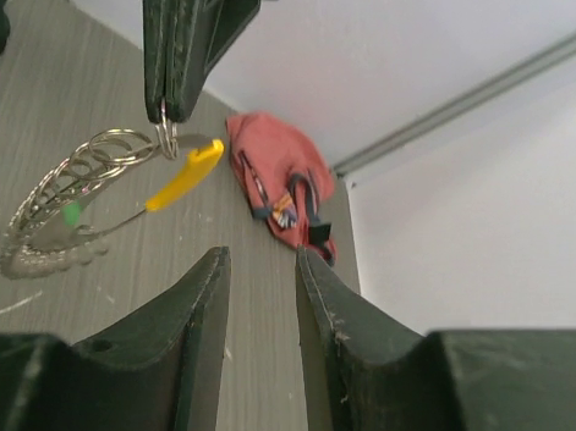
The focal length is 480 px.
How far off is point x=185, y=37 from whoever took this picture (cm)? 15.5
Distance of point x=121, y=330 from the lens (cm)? 8.2
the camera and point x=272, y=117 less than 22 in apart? no
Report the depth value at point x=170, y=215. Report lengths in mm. 632
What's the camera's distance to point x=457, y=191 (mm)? 879
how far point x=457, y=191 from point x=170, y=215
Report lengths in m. 0.526
